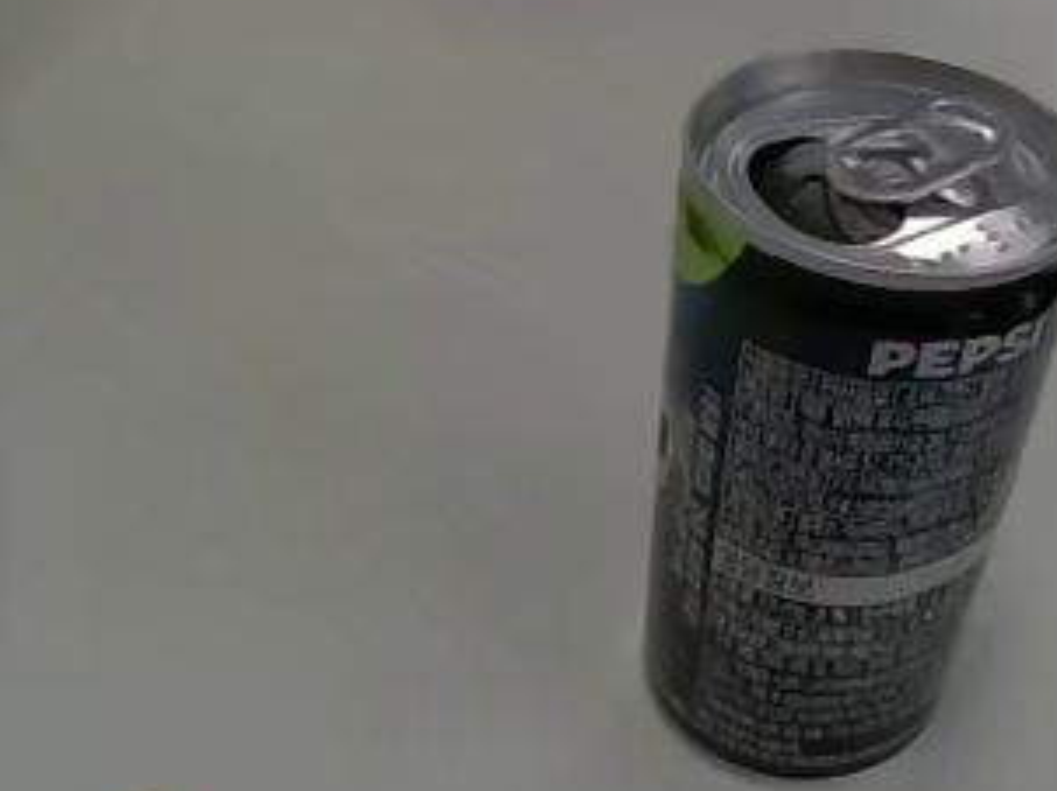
From the image, estimate how long the can @ (869, 418) really is. Roughly is fine. Spell it out. eleven centimetres
Compute the depth of the can @ (869, 418) in camera coordinates. Roughly is fine. Spell it out. seventeen centimetres
What's the actual width across the can @ (869, 418)? Roughly is fine. Spell it out. five centimetres
